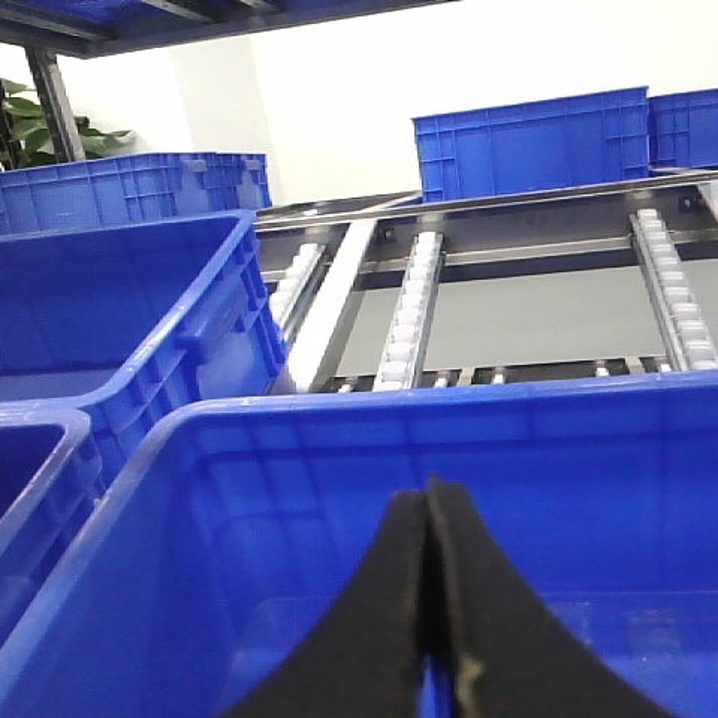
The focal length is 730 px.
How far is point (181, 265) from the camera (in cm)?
76.4
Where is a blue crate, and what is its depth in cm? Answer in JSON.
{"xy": [590, 138], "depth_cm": 138.0}
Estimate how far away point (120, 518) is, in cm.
37.0
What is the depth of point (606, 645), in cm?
44.3
